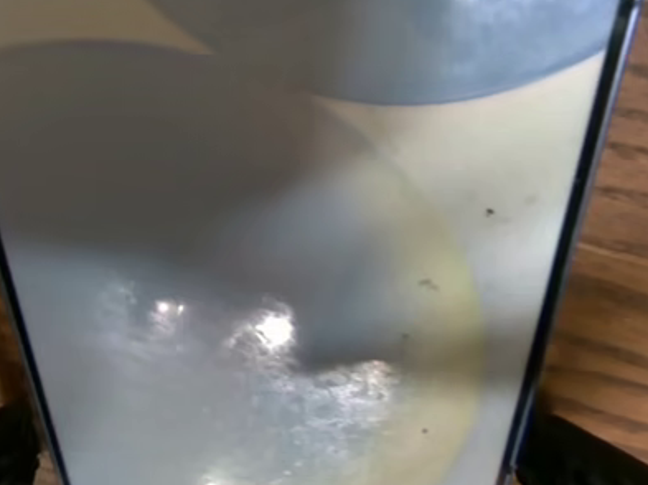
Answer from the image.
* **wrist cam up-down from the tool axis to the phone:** 5.7 cm up.
